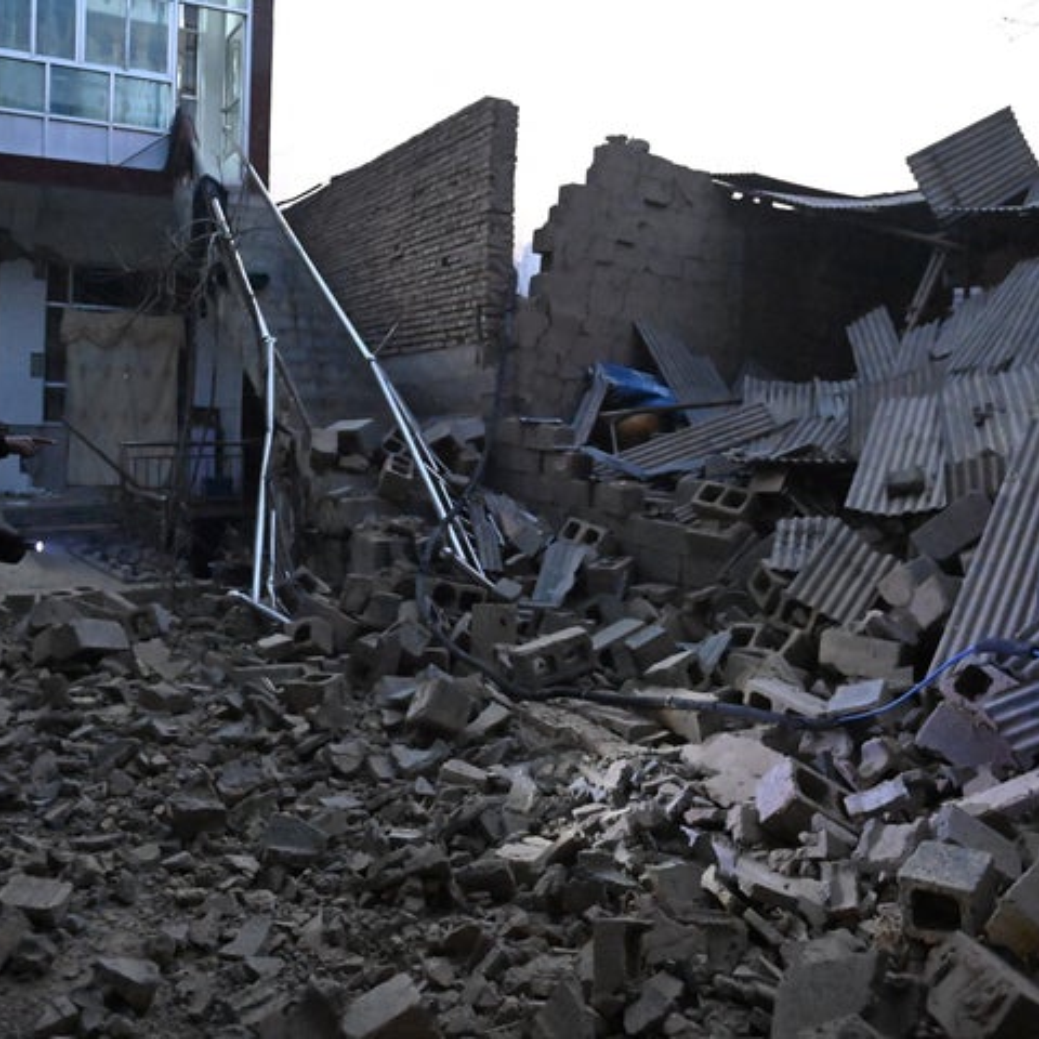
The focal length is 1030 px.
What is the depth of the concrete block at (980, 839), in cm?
369.3
